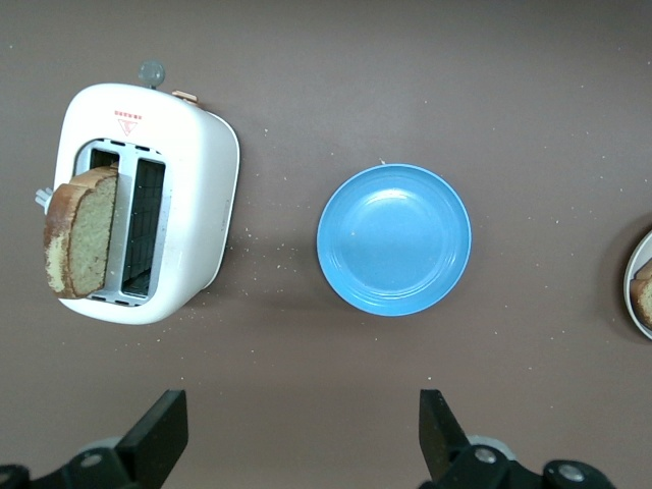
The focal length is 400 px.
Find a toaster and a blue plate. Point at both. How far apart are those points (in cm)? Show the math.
Toaster: at (175, 152), depth ~ 34.8 cm
Blue plate: at (394, 226), depth ~ 52.1 cm
Gap across the image ~ 22.9 cm
Depth gap = 52.1 - 34.8 = 17.3 cm
Straight-line distance = sqrt(gap across the image**2 + depth gap**2) = sqrt(22.9**2 + 17.3**2) = 28.7 cm
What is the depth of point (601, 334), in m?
0.56
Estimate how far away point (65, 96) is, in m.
0.49
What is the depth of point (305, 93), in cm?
49.6
